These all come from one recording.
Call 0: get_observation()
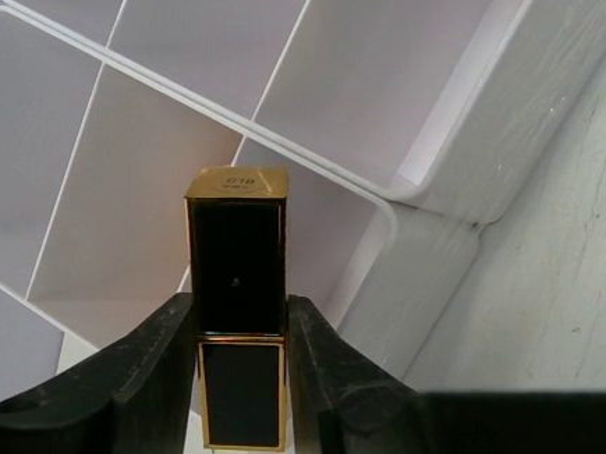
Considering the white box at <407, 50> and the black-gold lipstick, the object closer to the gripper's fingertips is the black-gold lipstick.
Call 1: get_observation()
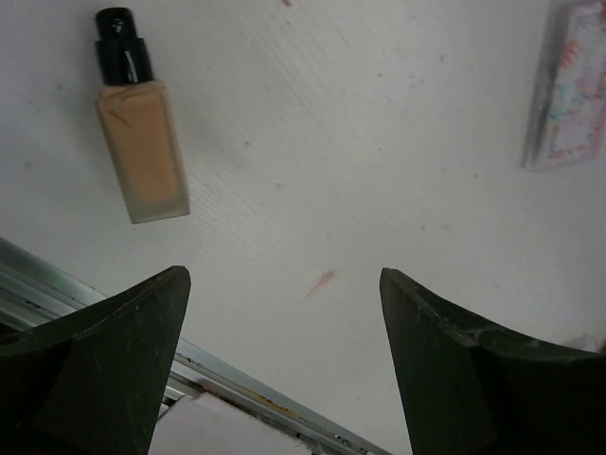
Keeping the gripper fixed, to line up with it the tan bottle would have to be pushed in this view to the right.
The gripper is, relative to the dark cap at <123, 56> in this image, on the right.
